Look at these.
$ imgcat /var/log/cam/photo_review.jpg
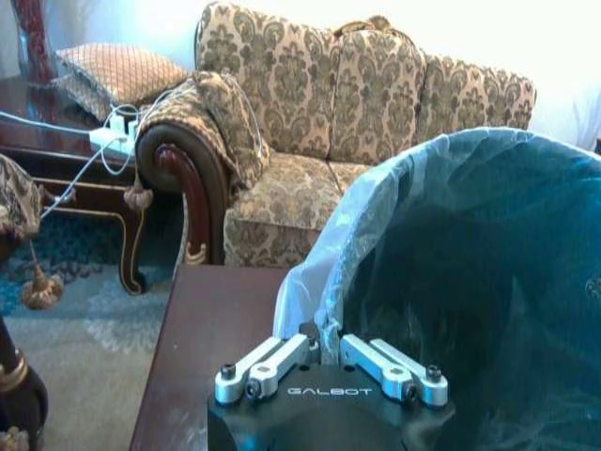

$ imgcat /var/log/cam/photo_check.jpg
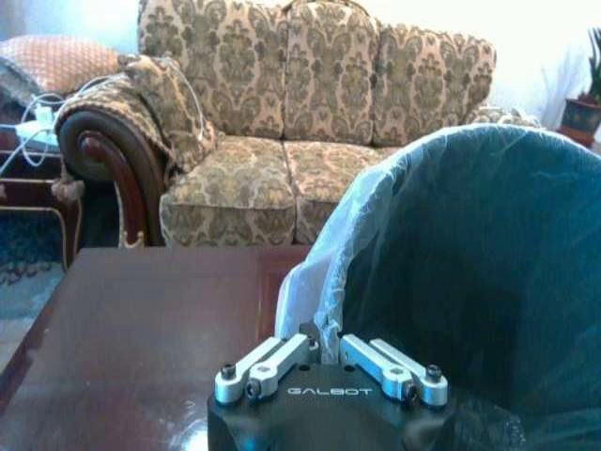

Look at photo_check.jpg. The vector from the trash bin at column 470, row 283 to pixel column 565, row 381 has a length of 0.10 metres.
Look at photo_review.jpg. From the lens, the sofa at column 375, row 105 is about 1.72 metres away.
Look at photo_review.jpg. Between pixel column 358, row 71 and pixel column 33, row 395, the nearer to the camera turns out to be pixel column 33, row 395.
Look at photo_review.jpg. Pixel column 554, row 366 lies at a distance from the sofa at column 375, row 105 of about 1.60 metres.
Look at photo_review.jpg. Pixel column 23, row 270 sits 1.36 metres from the camera.
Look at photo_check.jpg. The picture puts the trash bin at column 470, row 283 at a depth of 0.30 metres.
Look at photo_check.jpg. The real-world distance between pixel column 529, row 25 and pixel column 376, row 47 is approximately 1.25 metres.
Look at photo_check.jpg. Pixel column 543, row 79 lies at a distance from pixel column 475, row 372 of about 2.71 metres.
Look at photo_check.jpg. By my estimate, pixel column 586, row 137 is 2.08 metres from the camera.
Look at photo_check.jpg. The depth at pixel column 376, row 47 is 1.72 metres.
